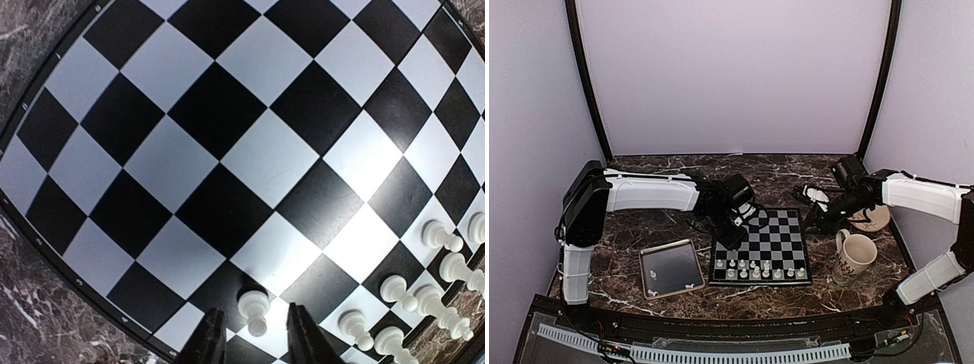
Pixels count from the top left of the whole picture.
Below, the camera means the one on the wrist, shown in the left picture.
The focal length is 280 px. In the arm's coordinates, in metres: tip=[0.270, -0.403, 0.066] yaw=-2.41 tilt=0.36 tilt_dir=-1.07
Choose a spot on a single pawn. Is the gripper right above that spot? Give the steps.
Single pawn: at (254, 307)
Going straight down, the gripper lands at: (250, 279)
Error right in the picture ≈ 0.001 m
Error up in the picture ≈ -0.012 m
Picture right, in the arm's axes = (cos(yaw), sin(yaw)) = (cos(-2.41), sin(-2.41)) = (-0.744, -0.668)
Picture up, in the arm's axes = (-sin(yaw), cos(yaw)) = (0.668, -0.744)
Move = error right × picture right + error up × picture up = 0.001 × (-0.744, -0.668) + (-0.012) × (0.668, -0.744) = (-0.009, 0.008) m
New position = tip + move = (0.270, -0.403) + (-0.009, 0.008) = (0.261, -0.395) m
Length of the move = √((-0.009)² + 0.008²) = 0.012 m
Lined up (within 0.02 m)? 0.012 < 0.02, so yes
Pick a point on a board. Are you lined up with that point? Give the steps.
Board: at (242, 139)
Going straight down, the gripper lands at: (250, 279)
Error right in the picture ≈ -0.002 m
Error up in the picture ≈ 0.066 m
Picture right, in the arm's axes = (cos(yaw), sin(yaw)) = (cos(-2.41), sin(-2.41)) = (-0.744, -0.668)
Picture up, in the arm's axes = (-sin(yaw), cos(yaw)) = (0.668, -0.744)
Move = error right × picture right + error up × picture up = -0.002 × (-0.744, -0.668) + 0.066 × (0.668, -0.744) = (0.046, -0.048) m
New position = tip + move = (0.270, -0.403) + (0.046, -0.048) = (0.316, -0.451) m
Length of the move = √(0.046² + (-0.048)²) = 0.066 m
Lined up (within 0.02 m)? 0.066 ≥ 0.02, so no
